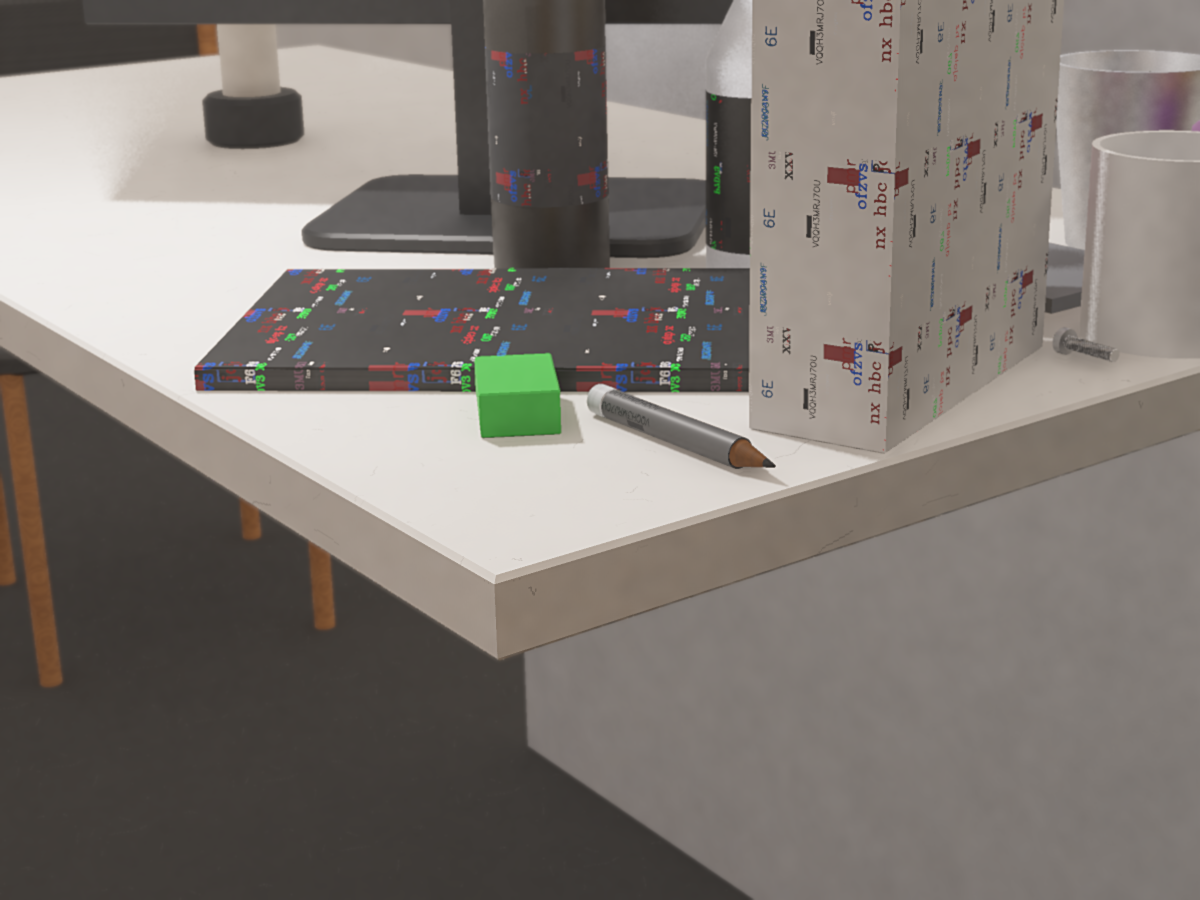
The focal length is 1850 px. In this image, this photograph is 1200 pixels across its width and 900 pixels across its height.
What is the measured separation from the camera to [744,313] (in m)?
0.836

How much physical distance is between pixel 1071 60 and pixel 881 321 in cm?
38.6

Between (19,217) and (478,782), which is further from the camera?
(478,782)

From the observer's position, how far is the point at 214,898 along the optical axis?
1980 mm

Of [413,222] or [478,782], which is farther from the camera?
[478,782]

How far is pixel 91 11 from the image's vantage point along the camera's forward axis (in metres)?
1.072

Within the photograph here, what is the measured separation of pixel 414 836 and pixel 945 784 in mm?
680

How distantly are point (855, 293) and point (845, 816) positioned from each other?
47.65 inches

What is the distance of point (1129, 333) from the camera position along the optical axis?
0.797 meters

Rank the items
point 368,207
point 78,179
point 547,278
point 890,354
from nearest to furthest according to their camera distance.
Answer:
point 890,354
point 547,278
point 368,207
point 78,179

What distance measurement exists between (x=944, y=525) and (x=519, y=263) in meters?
0.768

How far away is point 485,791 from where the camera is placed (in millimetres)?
2181

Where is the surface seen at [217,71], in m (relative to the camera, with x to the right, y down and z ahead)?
(-0.349, -0.345, 1.692)

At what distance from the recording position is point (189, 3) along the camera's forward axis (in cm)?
106.0

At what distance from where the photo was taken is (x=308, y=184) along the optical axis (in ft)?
3.897

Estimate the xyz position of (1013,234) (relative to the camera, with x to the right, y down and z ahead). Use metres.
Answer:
(0.169, -0.088, 0.758)

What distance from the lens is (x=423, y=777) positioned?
7.267ft
